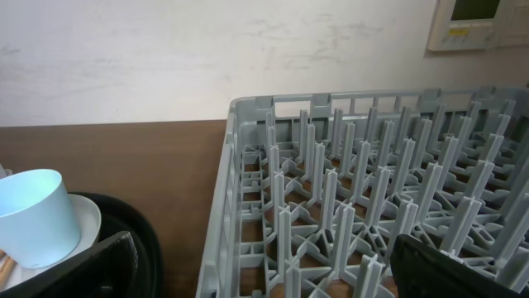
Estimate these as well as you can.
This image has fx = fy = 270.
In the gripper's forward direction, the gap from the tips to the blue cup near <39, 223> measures 12.6 cm.
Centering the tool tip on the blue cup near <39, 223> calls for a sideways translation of 21.3 cm left.
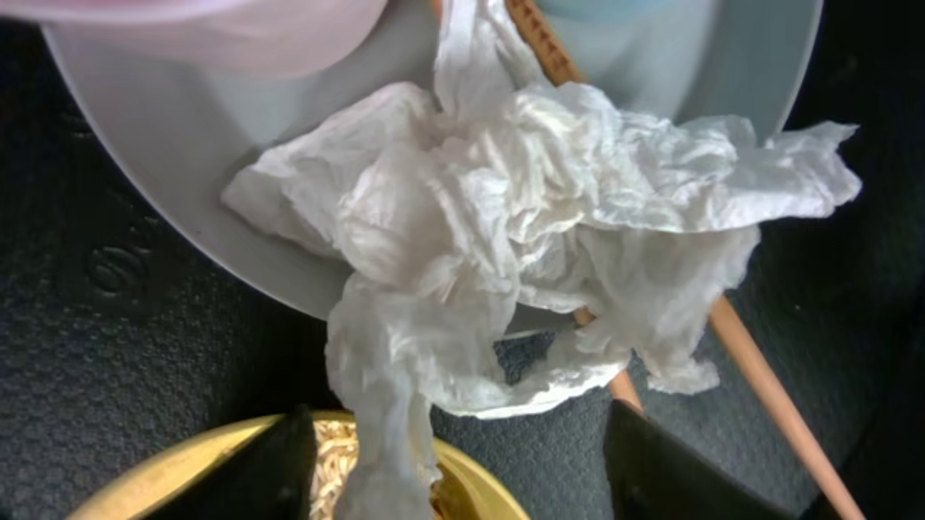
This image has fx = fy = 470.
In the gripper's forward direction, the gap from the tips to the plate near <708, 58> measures 8.4 cm.
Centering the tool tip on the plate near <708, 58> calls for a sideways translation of 7.5 cm right.
